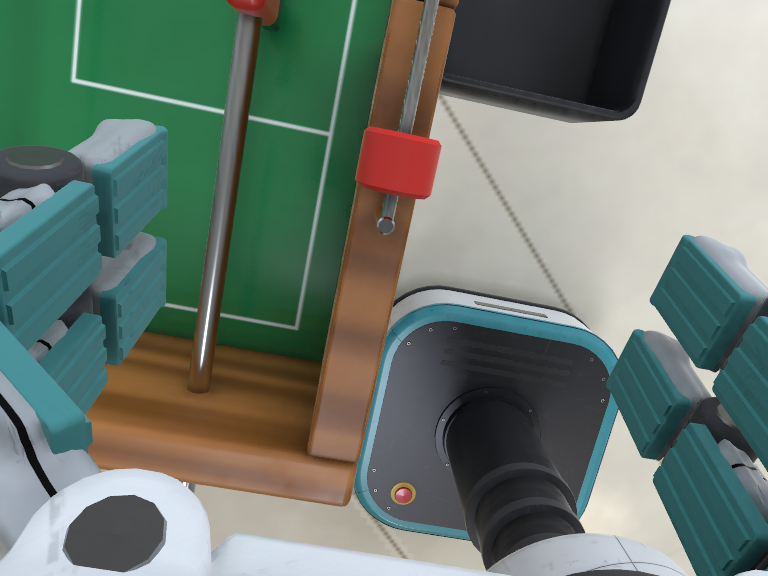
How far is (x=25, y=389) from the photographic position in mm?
62

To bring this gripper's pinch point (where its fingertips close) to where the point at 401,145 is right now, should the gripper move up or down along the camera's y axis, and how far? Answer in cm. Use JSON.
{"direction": "up", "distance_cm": 5.2}

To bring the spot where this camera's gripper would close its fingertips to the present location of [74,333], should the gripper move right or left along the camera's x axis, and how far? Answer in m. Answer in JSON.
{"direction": "left", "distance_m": 0.064}

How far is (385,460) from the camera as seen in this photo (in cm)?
111.4

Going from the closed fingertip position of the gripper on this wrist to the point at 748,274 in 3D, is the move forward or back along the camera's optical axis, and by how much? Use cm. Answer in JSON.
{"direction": "back", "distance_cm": 2.3}

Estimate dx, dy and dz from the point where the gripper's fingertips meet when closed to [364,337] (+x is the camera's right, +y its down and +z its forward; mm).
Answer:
(-17, 31, 165)

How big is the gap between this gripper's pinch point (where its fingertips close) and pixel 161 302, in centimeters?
6.4

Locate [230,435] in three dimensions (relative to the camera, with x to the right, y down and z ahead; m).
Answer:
(-0.086, 0.083, 0.335)

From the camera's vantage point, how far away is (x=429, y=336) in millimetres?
1056

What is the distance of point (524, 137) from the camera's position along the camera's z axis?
46.12 inches

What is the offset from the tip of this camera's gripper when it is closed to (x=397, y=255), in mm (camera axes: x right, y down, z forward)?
(0, -12, 155)

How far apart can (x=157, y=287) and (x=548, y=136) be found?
3.723 ft

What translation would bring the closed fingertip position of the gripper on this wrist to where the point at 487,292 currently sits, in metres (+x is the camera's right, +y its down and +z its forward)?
(0.210, 0.014, 1.099)

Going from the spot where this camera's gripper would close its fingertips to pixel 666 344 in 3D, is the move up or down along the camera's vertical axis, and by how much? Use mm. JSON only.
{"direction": "down", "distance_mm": 19}

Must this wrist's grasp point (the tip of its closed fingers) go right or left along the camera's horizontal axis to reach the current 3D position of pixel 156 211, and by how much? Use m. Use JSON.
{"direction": "left", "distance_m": 0.059}

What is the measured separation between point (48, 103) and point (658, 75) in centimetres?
109.9

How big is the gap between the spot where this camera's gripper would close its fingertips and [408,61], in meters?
0.17

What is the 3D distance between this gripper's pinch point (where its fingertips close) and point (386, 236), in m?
0.15

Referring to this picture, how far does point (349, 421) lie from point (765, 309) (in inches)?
9.42

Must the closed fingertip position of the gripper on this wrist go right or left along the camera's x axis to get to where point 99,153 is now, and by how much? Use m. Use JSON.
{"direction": "left", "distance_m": 0.060}
